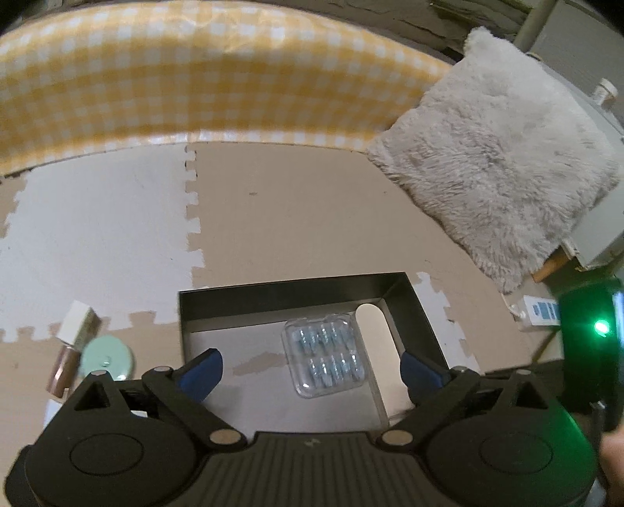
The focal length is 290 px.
Tell me: the point at (443, 341) or the point at (105, 430), which is nearer the camera?

point at (105, 430)

Between the point at (337, 83) and the point at (90, 227), which is nearer the lens?

point at (90, 227)

Which object lies further away from the lens, the point at (437, 403) or the point at (451, 238)?

point at (451, 238)

What's the as-the-crow-flies distance from the point at (451, 238) to the point at (337, 83) (mm)? Number only.

312

Guess how far the point at (415, 280) is from the lens. (in mm) Number only.

364

